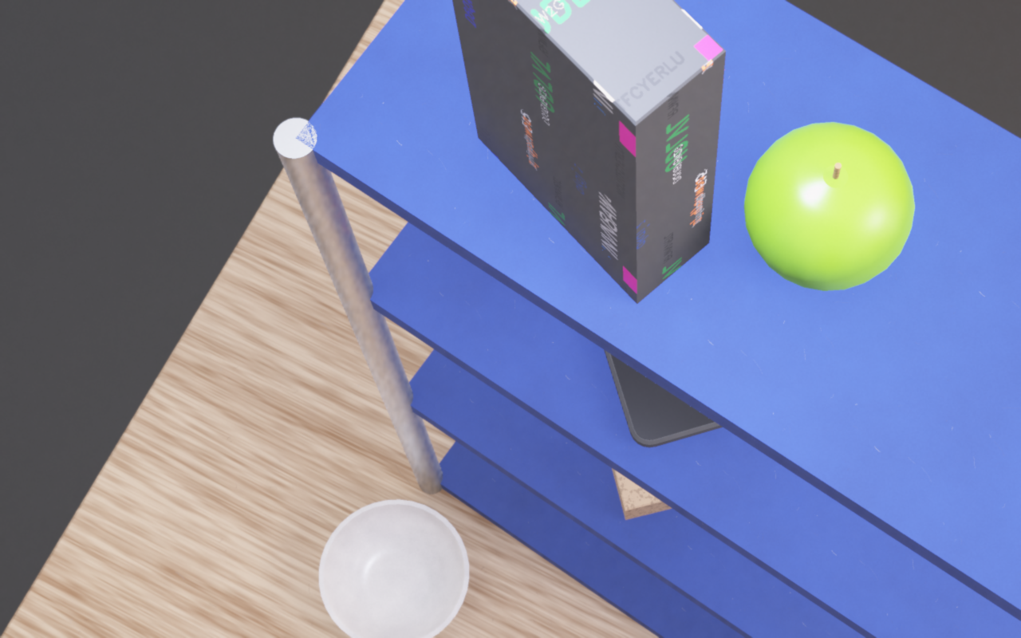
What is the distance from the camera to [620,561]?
1341mm

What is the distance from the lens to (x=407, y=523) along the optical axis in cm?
136.0

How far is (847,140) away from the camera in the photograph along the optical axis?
763 millimetres

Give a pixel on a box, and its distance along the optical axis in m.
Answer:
[603,121], 0.670 m

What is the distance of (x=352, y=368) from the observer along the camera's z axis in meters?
1.412

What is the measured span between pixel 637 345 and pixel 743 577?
1.242 feet

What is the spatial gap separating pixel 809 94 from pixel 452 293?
24.9cm

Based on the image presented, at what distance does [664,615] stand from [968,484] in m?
0.574

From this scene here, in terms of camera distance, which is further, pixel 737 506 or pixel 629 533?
pixel 629 533

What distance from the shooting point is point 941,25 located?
221.1 centimetres

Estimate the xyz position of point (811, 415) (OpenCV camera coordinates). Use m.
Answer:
(0.117, 0.037, 0.787)

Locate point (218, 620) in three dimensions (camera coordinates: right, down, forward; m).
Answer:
(-0.196, 0.203, 1.360)

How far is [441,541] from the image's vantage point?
135.4cm

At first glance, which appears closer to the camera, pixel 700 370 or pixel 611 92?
pixel 611 92

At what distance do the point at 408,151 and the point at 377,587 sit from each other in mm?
580

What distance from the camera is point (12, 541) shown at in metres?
2.087

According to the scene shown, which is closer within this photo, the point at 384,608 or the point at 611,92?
the point at 611,92

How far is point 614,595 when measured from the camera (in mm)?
1334
